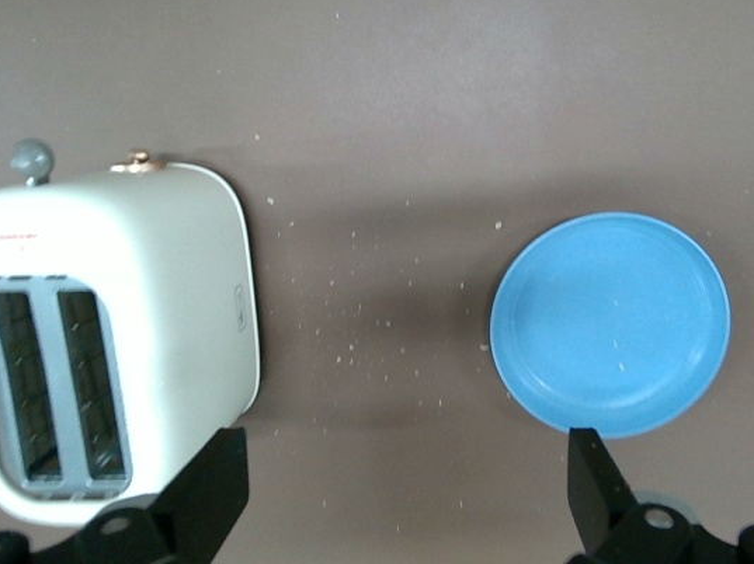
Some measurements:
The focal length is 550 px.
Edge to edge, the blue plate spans 20 centimetres.
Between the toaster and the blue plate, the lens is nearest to the toaster.
